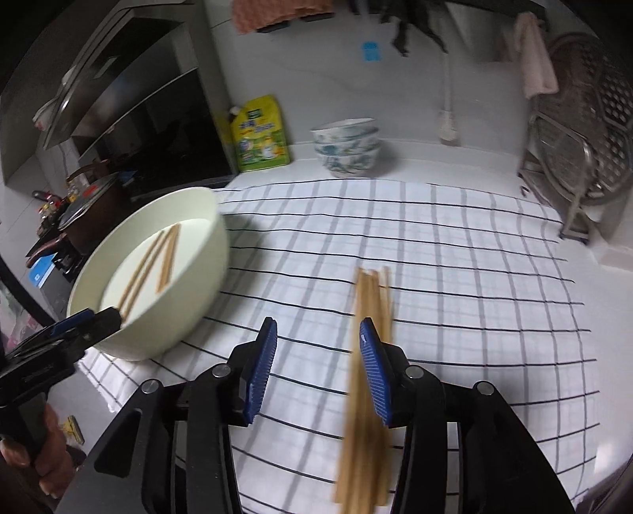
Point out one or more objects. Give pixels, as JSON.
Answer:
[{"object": "loose chopsticks", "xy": [361, 377]}]

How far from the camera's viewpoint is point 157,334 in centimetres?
19.8

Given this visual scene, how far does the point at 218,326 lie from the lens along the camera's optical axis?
0.25 m

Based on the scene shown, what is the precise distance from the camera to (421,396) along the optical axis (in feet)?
0.21

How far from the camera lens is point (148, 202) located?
0.61 meters

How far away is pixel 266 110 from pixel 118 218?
0.40 m

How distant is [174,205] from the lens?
362 millimetres

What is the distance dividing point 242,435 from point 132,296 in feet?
0.82

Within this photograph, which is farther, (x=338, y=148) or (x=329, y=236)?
(x=338, y=148)

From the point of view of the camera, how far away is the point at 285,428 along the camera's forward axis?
16.8 cm

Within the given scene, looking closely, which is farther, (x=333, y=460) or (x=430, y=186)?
(x=430, y=186)

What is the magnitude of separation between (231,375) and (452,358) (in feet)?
0.62

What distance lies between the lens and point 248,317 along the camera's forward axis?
252 millimetres

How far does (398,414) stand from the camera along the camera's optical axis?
6.3 cm

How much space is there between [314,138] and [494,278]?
352 millimetres

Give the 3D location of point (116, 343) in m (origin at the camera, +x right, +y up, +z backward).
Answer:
(-0.200, -0.074, -0.171)

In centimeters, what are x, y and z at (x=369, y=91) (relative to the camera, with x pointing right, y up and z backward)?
(10.3, 35.3, -38.0)

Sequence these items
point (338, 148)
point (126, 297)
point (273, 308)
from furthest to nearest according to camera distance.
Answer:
point (338, 148) > point (126, 297) > point (273, 308)
